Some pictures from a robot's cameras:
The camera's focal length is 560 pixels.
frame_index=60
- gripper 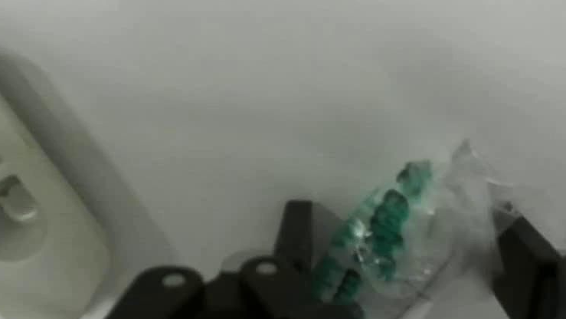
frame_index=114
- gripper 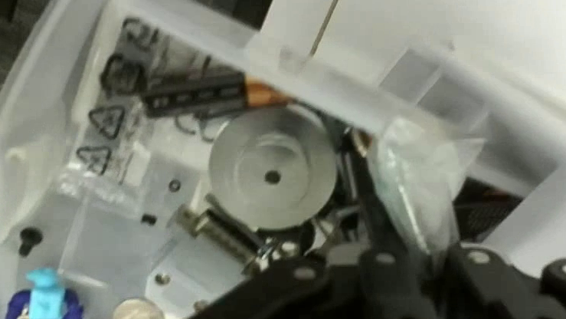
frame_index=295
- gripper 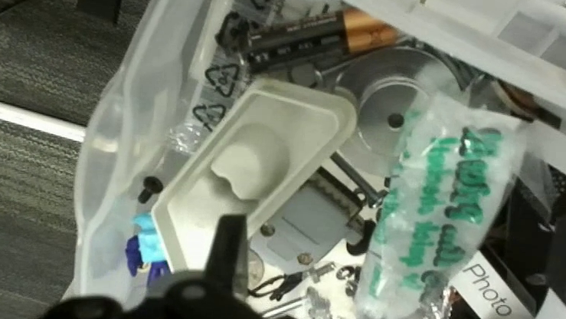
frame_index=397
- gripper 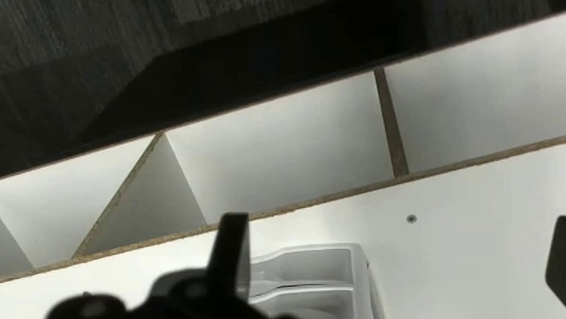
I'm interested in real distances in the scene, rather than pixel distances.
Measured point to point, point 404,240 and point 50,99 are 43 inches apart.
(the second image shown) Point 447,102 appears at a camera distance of 9 inches.
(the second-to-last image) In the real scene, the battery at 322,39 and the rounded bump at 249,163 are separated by 2 inches, point to point.
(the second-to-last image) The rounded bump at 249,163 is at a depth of 8 inches.
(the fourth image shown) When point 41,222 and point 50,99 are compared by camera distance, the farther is point 50,99.
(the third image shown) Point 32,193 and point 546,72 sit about 52 inches from each other.
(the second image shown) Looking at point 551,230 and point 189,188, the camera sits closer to point 551,230.
